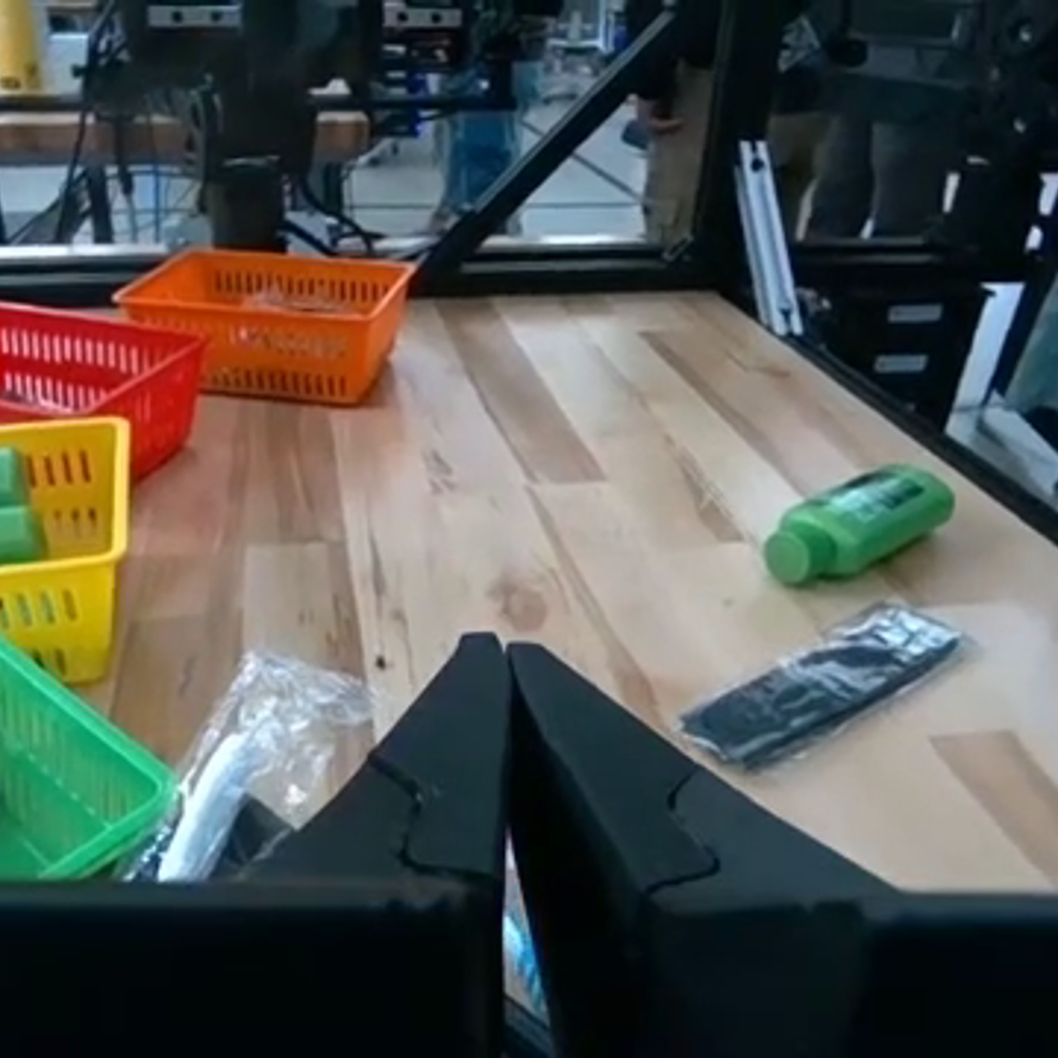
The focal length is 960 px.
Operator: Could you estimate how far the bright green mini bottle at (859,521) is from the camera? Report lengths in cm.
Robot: Around 44.9 cm.
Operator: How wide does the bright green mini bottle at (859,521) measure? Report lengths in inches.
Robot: Approximately 1.6 in.
